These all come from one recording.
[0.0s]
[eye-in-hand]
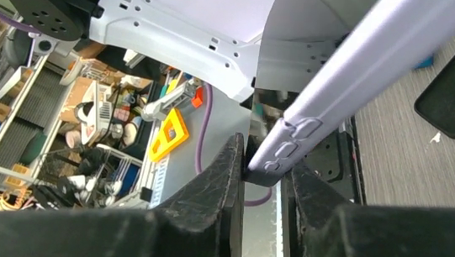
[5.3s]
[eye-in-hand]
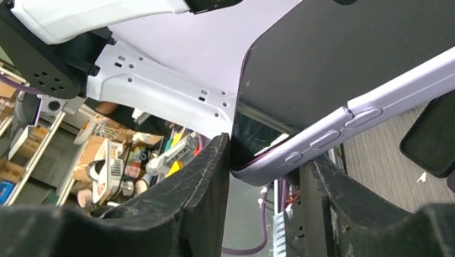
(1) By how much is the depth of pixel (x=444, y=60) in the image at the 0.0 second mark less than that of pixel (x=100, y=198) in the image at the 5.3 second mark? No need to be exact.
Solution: 2.4 m
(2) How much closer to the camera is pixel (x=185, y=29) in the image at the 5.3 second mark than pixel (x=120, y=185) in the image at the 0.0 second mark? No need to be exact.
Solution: 2.0 m
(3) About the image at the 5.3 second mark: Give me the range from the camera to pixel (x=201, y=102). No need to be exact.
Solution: About 0.5 m
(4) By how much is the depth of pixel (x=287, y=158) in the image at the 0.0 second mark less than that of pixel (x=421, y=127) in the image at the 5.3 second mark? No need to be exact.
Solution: 0.3 m
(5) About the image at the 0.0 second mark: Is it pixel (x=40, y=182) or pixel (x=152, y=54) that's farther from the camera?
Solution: Pixel (x=40, y=182)
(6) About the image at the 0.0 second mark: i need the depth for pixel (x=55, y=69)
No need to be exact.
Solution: About 4.1 m
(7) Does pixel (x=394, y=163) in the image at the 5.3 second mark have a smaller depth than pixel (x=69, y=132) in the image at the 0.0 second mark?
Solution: Yes
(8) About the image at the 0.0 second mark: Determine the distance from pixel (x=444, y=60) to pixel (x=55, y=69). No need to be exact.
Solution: About 4.3 m
